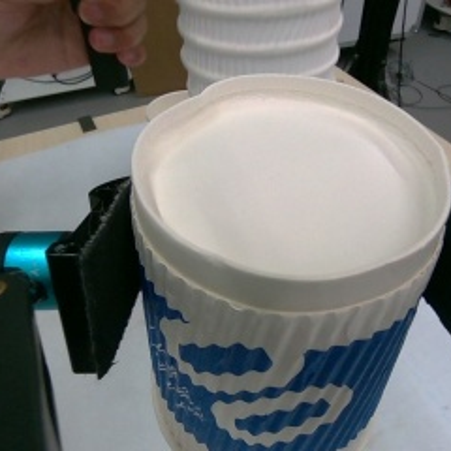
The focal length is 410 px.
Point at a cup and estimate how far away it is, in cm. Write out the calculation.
Position in the image: (294, 198)
Opposite edges: (143, 263), (433, 263)
Size in the image = 433 - 143 = 290 px
Physical size: about 5.3 cm
Distance = focal length * physical size / size in the image = 410 * 5.3 / 290 = 7.5 cm
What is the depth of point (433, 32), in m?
2.650
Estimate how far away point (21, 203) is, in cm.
46.9
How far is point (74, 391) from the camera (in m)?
0.308
